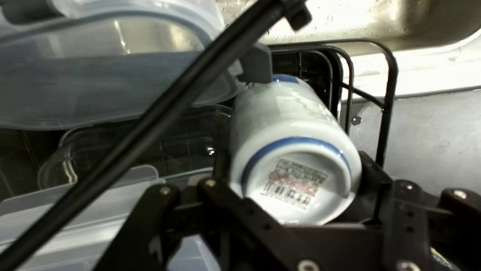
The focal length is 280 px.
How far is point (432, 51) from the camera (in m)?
0.27
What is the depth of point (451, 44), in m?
0.27
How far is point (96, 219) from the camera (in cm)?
16.3
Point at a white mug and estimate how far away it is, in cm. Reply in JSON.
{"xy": [282, 109], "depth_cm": 14.8}
